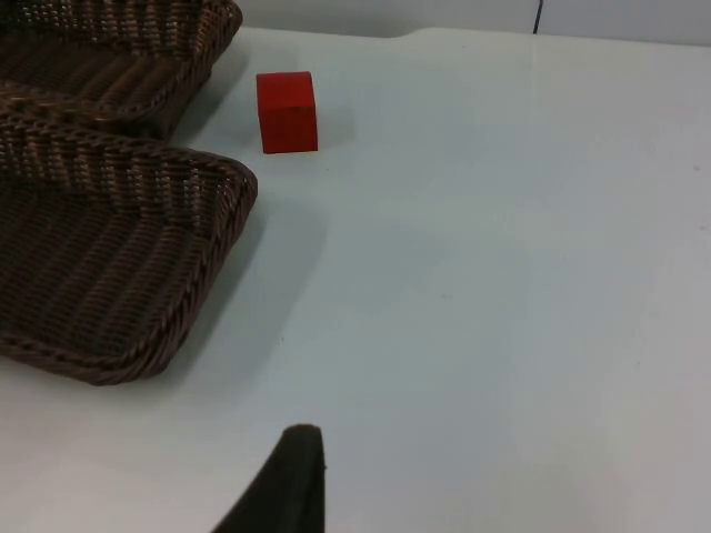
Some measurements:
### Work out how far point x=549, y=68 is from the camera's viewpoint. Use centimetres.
68.2cm

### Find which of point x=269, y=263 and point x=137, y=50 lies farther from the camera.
point x=137, y=50

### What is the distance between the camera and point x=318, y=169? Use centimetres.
58.5cm

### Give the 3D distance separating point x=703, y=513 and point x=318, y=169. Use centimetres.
38.0cm

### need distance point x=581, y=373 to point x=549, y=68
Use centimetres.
36.4cm

